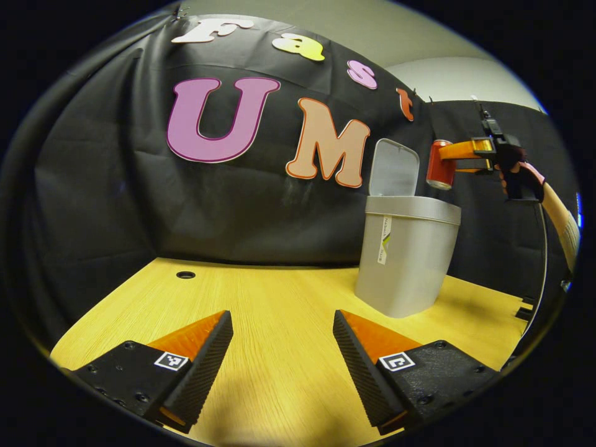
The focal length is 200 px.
Between the surface at (x=200, y=341) and the surface at (x=241, y=174), the object deeper in the scene is the surface at (x=241, y=174).
The depth at the surface at (x=266, y=121) is 19.1 inches.
The surface at (x=285, y=374) sits 7.2 inches from the camera.
The surface at (x=200, y=341) and the surface at (x=266, y=121) are 22.5 inches apart.
